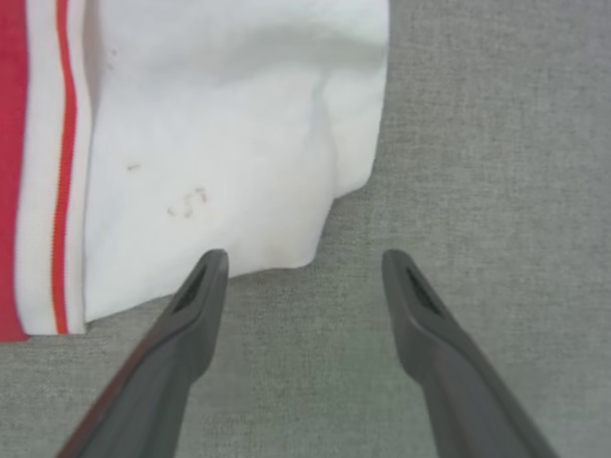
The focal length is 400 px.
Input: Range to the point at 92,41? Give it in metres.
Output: Somewhere near 0.113 m.
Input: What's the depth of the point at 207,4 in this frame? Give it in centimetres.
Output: That's 11.3 cm.
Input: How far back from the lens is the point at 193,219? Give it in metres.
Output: That's 0.119 m.
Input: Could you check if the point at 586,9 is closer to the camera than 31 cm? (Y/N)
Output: Y
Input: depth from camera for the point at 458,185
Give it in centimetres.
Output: Around 14.2 cm.
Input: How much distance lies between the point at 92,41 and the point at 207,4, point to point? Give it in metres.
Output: The distance is about 0.036 m.
